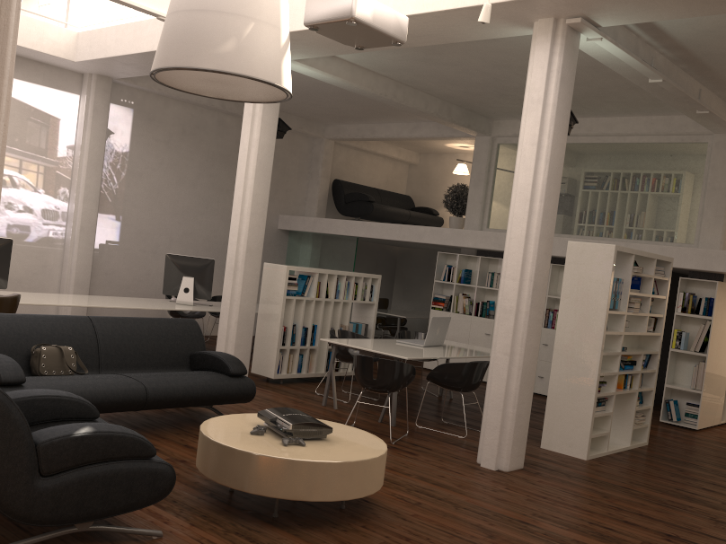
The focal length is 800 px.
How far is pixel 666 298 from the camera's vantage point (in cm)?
1146

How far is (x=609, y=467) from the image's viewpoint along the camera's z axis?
9745 mm

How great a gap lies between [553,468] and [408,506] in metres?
2.87

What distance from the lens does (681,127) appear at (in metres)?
14.2

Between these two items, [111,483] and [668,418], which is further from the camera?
[668,418]

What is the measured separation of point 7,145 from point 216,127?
477cm

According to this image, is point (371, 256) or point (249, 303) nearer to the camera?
point (249, 303)

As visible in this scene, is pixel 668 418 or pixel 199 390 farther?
pixel 668 418

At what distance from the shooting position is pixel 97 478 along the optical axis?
518cm

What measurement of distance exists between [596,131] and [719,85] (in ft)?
10.9

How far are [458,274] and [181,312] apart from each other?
5703 mm

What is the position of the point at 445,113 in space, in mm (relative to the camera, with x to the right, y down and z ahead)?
(1566, -3027, 15345)

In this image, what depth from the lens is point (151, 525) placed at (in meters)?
5.81

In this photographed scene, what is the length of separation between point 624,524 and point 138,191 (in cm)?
1197

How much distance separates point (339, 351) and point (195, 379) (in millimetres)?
3429

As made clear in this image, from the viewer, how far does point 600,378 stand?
33.4ft

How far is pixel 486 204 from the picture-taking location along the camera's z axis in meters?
16.8

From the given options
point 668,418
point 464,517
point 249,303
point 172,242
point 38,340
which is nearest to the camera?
point 464,517

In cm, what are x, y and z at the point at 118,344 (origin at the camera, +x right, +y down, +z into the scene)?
(-282, 83, 906)

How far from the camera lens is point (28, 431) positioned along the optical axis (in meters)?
4.89

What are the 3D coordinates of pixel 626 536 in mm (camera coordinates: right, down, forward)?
(2327, 2337, 7070)

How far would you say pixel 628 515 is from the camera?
774 cm

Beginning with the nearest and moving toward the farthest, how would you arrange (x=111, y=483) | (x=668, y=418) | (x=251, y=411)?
(x=111, y=483) < (x=251, y=411) < (x=668, y=418)
